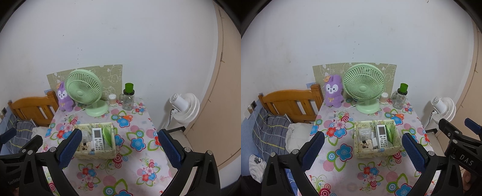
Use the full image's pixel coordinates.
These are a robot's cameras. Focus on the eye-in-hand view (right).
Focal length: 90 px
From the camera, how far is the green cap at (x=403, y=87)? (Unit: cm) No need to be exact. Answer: about 55cm
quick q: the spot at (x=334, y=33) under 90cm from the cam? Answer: yes
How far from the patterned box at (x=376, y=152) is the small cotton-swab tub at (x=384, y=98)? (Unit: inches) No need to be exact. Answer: about 16in
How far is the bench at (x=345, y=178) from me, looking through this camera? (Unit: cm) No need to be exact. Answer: about 28cm
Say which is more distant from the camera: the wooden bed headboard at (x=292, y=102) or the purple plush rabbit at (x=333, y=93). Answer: the wooden bed headboard
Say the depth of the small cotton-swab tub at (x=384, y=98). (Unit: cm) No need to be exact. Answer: about 66cm
